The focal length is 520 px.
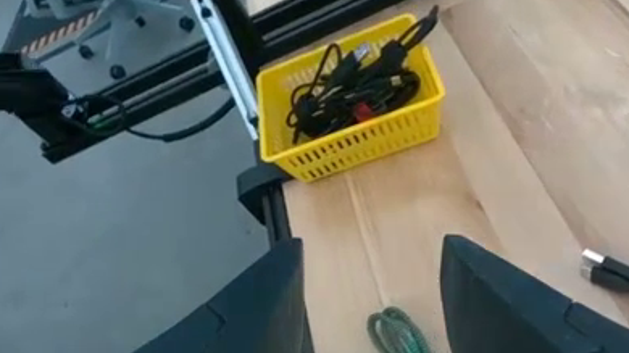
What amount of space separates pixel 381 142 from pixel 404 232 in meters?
0.077

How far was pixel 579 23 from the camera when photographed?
452 mm

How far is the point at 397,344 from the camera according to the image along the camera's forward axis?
1.132ft

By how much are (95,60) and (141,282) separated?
1474mm

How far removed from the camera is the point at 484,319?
0.271 feet

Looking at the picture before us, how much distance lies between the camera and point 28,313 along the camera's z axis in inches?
70.19

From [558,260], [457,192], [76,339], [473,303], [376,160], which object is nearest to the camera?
[473,303]

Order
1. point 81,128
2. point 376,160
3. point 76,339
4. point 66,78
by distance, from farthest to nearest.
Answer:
point 66,78 > point 76,339 > point 81,128 > point 376,160

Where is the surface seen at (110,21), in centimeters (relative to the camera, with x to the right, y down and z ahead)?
(-103.5, -78.8, 266.4)

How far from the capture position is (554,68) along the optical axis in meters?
0.435

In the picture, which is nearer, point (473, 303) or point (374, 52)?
point (473, 303)

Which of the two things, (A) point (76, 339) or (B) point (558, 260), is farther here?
(A) point (76, 339)

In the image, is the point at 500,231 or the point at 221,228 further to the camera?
the point at 221,228

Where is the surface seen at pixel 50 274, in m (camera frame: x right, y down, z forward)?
(-0.921, 0.343, 1.849)

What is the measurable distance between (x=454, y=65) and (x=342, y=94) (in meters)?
0.121

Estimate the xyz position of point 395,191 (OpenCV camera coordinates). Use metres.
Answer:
(0.067, 0.012, 0.426)

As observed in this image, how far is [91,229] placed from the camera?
190.0 centimetres

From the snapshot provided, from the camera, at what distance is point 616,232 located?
1.108ft

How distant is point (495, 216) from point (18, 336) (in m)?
1.816

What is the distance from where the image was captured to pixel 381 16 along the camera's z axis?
56.5 cm

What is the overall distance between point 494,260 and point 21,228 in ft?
7.593

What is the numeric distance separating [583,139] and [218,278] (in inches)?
50.99

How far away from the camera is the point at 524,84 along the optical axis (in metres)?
0.436
